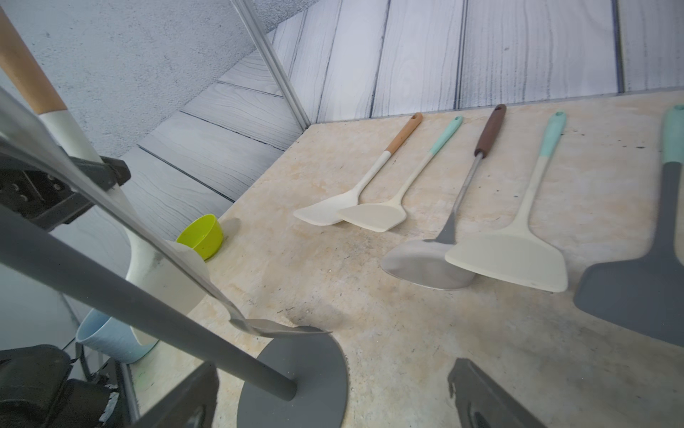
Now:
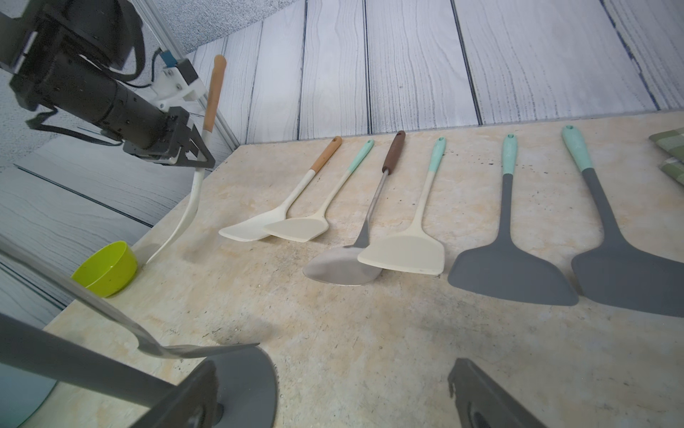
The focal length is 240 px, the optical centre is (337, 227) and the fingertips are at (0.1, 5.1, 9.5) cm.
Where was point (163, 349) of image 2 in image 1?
[248, 325]
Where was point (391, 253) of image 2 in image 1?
[489, 256]
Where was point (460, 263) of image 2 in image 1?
[590, 280]
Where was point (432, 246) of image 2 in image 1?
[547, 253]
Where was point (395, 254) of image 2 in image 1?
[495, 258]
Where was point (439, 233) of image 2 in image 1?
[554, 236]
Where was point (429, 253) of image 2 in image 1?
[544, 262]
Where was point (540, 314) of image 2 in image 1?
out of view
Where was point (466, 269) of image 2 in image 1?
[599, 289]
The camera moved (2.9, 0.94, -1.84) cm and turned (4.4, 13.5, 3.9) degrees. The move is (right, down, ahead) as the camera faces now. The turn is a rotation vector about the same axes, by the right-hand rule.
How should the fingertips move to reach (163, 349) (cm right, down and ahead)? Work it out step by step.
Match in image 1: (248, 325)
Lens distortion: small, but non-square pixels can throw off triangulation
Depth by eye ≈ 21.3 cm
Right of the camera ≈ -15.5 cm
Down from the camera ≈ 10.0 cm
Offset = (right, down, depth) − fingertips = (-15.5, 10.0, 21.3) − (0.1, 5.1, 9.5) = (-15.6, 4.9, 11.8) cm
Is that point where the fingertips would close? no
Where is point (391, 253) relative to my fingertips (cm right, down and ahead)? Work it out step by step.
Match in image 1: (489, 256)
Lens distortion: small
Without the rotation = (489, 256) rotated by (-4.4, -13.5, -3.9) degrees = (422, 263)
Parallax in x = 422 − 391 = 31 px
Pixels from centre = 422 − 337 = 85 px
Depth = (focal length × move right − pixels from centre × move ahead) ÷ parallax = (240 × 2.9 − 85 × (-1.84)) ÷ 31 = (696 − (-156.4)) ÷ 31 = 852.4 ÷ 31 = 27.5 cm
Right of the camera ≈ 6.2 cm
Down from the camera ≈ 2.7 cm
Offset = (right, down, depth) − fingertips = (6.2, 2.7, 27.5) − (0.1, 5.1, 9.5) = (6.1, -2.4, 18.0) cm
Is that point where the fingertips would close? no
